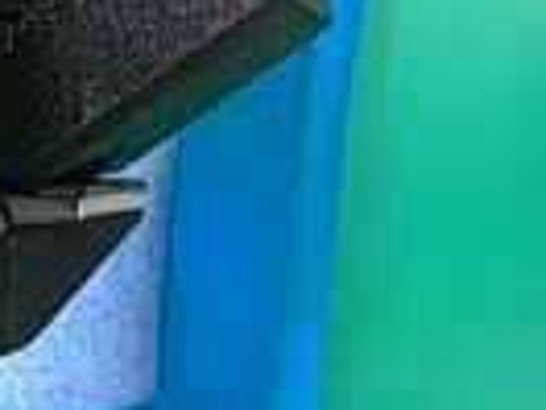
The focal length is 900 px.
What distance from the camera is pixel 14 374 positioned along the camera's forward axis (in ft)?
1.337

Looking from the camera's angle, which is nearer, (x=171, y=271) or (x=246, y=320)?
(x=246, y=320)

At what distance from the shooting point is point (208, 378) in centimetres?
40.1

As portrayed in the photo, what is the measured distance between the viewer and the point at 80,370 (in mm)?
423

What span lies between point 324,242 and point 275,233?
1.9 centimetres

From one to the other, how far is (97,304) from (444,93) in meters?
0.207

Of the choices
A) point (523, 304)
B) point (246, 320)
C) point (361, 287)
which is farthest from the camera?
point (523, 304)

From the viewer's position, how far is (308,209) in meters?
0.348

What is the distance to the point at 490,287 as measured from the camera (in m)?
0.550

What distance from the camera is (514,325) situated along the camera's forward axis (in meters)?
0.571

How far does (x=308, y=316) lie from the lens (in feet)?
1.180

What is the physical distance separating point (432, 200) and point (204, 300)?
16.2 cm

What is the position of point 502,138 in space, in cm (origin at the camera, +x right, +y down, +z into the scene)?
(13.5, -3.8, 52.2)

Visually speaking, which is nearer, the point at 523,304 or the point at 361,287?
the point at 361,287

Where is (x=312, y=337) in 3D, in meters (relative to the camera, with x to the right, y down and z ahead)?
(0.017, 0.051, 0.363)

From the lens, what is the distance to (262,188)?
364 millimetres

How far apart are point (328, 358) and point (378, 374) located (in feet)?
0.129

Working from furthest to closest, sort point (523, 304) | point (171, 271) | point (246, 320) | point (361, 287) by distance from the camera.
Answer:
1. point (523, 304)
2. point (361, 287)
3. point (171, 271)
4. point (246, 320)

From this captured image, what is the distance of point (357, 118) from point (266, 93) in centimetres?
11.7

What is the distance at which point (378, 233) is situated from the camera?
49.4 centimetres

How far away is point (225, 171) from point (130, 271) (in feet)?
0.225

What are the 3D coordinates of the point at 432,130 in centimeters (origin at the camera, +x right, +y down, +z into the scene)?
(8.7, -4.1, 49.3)
